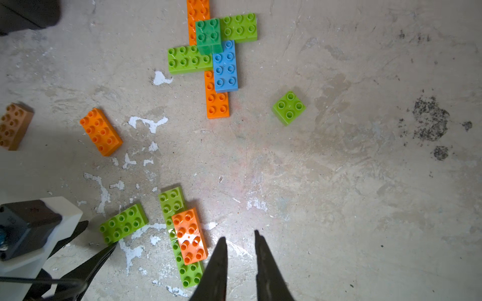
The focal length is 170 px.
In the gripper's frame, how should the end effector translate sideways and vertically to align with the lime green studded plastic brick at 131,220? Left: 15.8 centimeters and down: 10.6 centimeters.
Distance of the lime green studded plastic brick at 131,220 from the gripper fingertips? 22.1 centimeters.
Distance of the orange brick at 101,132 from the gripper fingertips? 26.5 centimeters.
